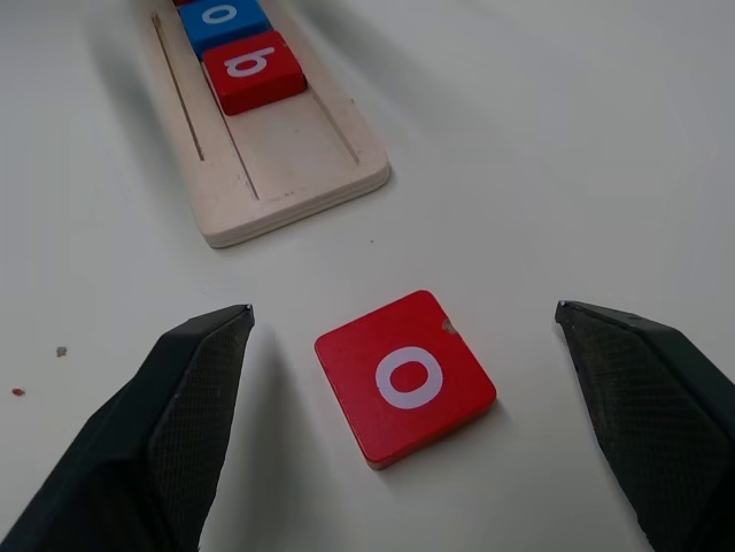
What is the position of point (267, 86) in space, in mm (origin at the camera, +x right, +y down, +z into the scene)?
(-34, -69, 164)

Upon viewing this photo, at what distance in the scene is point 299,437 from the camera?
108 millimetres

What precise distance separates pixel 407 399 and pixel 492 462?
2.4 centimetres

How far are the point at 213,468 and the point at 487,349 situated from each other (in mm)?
71

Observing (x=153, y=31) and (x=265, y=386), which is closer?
(x=265, y=386)

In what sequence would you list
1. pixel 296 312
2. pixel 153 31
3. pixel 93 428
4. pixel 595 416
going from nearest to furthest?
pixel 93 428 → pixel 595 416 → pixel 296 312 → pixel 153 31

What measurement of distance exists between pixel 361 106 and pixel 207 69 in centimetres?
6.0

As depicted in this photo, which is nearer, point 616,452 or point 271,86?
point 616,452

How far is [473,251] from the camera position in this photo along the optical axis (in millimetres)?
133

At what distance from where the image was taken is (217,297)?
13.3 centimetres

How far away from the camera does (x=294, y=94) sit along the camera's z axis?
0.557 ft

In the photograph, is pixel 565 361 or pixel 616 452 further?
pixel 565 361

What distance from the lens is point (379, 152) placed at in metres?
0.151

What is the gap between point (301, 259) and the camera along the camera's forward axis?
5.41 inches

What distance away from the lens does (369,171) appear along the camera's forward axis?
0.479 ft

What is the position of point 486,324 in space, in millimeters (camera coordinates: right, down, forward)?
(33, 13, 119)

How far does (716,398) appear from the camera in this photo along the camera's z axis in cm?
6.2

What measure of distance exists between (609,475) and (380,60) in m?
0.166

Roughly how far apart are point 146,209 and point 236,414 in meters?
0.082

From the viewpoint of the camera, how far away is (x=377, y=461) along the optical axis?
0.095m

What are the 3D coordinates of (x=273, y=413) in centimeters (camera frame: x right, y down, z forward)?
(-2.1, 3.4, 11.1)

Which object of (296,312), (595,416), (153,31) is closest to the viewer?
(595,416)
